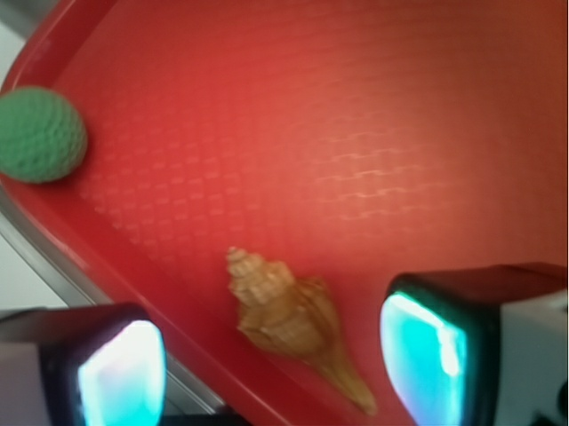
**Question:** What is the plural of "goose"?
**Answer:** Geese

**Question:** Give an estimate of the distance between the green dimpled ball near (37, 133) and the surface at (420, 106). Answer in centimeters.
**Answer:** 15.9 cm

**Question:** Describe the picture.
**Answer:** A robot gripper with two glowing fingertips is over a textured red tray holding a tan spiral seashell and a green dimpled ball.

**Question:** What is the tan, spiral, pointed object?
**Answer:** It is a seashell.

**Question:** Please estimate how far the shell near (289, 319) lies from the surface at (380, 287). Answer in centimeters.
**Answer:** 5.0 cm

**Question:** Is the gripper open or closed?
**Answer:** It is open.

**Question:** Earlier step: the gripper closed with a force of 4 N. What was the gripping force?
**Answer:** 4 N

